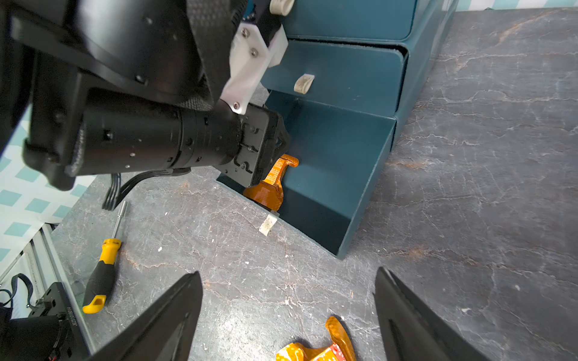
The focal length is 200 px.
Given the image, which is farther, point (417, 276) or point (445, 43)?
point (445, 43)

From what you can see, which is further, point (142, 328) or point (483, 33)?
point (483, 33)

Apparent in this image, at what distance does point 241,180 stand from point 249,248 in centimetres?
13.5

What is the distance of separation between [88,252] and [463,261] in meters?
0.619

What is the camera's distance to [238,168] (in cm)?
19.4

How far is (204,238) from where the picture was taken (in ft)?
1.068

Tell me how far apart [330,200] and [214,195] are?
0.203m

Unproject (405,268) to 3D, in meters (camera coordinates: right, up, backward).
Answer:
(0.130, -0.094, -0.218)

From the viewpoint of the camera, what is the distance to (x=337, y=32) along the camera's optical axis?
176 mm

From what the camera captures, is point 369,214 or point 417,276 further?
point 369,214

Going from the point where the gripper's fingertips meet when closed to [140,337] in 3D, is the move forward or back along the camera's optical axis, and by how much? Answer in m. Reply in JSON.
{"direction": "back", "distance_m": 0.035}

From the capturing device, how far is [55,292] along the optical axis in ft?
1.235

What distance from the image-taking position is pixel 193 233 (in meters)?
0.337

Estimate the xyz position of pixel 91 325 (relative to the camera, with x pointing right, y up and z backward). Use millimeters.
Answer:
(-317, -231, -332)

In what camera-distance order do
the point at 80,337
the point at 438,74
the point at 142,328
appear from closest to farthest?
1. the point at 142,328
2. the point at 438,74
3. the point at 80,337

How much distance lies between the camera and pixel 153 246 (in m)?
0.356

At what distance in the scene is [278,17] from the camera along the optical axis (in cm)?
18.3

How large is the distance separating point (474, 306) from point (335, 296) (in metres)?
0.126

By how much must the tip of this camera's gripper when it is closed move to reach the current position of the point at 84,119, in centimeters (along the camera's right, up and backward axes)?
(-9.8, 7.6, -0.3)

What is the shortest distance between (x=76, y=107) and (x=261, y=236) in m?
0.237

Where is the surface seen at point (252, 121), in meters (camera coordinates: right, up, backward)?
(-0.029, 0.045, -0.183)

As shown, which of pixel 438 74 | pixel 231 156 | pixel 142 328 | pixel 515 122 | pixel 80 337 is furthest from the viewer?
pixel 80 337

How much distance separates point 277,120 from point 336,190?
0.131 m

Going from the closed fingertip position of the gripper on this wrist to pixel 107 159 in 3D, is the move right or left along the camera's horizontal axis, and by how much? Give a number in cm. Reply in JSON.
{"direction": "left", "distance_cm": 9.9}

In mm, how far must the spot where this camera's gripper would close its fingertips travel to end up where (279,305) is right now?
179

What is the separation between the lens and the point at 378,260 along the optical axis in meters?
0.229

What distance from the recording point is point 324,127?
33.0 cm
